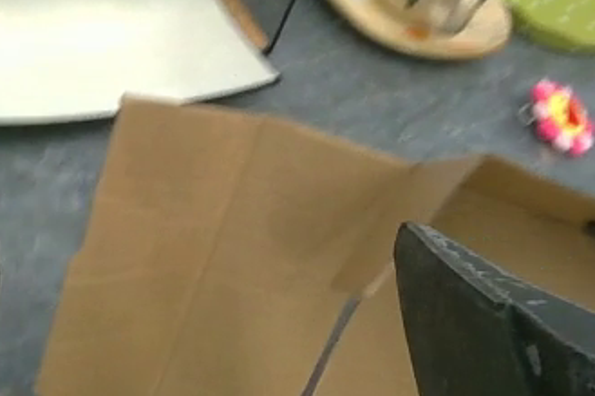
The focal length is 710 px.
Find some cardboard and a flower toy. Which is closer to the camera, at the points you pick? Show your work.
Cardboard: at (243, 226), depth ≈ 27.0 cm
Flower toy: at (561, 122), depth ≈ 57.2 cm
Compare the depths: 27.0 < 57.2
Answer: cardboard
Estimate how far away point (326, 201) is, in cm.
26.4
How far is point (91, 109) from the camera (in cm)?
42.1
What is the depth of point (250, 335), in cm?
29.2
